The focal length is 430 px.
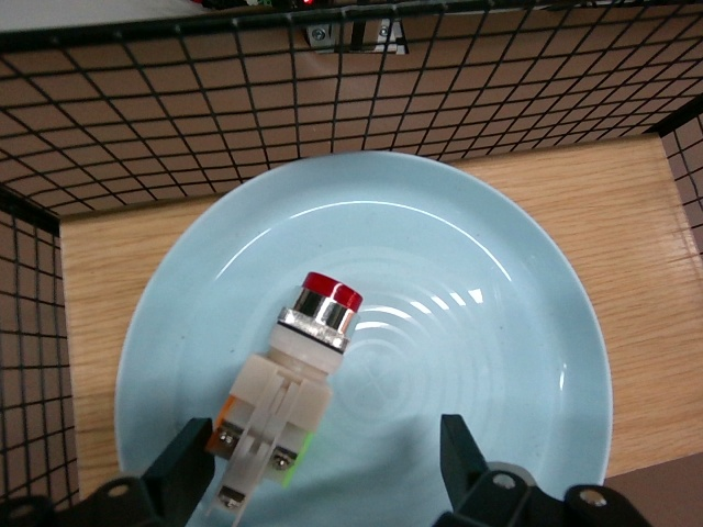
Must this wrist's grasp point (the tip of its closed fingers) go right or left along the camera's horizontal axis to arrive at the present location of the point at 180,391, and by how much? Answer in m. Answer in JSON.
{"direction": "left", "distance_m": 0.055}

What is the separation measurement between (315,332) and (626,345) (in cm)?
14.7

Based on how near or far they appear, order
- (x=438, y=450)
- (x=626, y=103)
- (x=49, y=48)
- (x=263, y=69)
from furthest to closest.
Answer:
1. (x=626, y=103)
2. (x=438, y=450)
3. (x=263, y=69)
4. (x=49, y=48)

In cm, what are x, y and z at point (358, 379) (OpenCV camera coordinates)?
(0.1, 4.5, 17.2)

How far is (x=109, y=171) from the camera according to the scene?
0.520 feet

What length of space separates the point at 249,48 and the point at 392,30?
0.042m

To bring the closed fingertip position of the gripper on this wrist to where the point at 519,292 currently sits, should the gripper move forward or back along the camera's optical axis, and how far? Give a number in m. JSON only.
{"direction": "forward", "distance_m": 0.020}

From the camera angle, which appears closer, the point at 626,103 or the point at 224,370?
the point at 224,370

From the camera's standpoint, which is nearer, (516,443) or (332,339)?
(332,339)

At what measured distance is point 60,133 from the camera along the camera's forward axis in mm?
139

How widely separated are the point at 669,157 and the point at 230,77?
0.216 meters

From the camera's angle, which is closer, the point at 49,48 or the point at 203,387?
the point at 49,48

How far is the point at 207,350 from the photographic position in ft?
0.542

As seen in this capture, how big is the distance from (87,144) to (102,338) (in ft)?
0.246

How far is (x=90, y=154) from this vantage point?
14.7cm

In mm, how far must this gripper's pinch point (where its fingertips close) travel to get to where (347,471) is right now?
18

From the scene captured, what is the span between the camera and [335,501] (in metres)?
0.162

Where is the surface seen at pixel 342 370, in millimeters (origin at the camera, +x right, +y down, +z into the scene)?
(-5, 41, 172)

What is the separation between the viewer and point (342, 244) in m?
0.181

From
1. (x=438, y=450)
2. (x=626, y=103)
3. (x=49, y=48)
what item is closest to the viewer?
(x=49, y=48)

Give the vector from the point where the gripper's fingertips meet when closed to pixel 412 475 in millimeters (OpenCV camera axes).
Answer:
(33, 20, 3)

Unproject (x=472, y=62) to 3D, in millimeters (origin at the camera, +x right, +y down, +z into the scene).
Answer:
(39, -68, 140)

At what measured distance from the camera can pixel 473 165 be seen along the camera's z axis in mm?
202

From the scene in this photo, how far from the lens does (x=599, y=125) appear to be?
20.8cm

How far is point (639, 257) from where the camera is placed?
20.3 cm

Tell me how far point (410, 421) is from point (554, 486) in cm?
6.1

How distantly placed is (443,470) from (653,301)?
13.4cm
